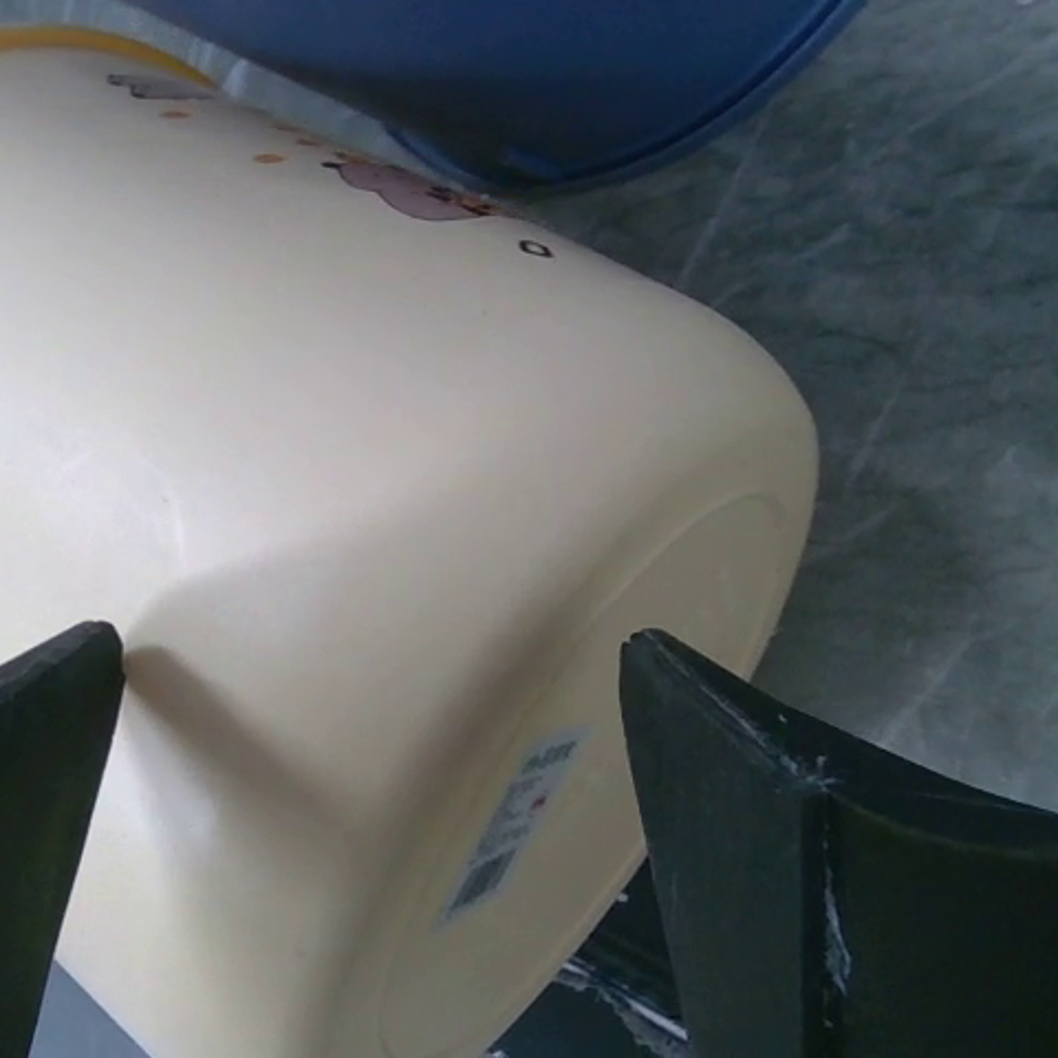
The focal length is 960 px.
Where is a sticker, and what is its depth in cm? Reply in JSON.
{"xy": [545, 770], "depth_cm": 16.1}
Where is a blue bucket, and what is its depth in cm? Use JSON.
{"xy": [538, 93], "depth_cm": 27.5}
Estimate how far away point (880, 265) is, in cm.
26.7
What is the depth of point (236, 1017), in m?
0.148
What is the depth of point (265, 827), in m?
0.141
